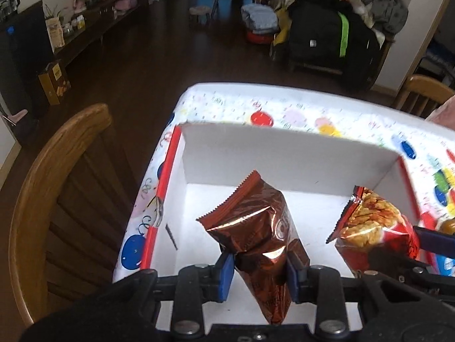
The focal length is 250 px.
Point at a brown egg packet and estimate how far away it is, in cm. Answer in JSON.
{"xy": [253, 225], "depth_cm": 13.6}
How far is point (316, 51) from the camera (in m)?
1.523
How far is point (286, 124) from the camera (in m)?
0.427
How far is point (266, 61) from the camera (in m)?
1.907
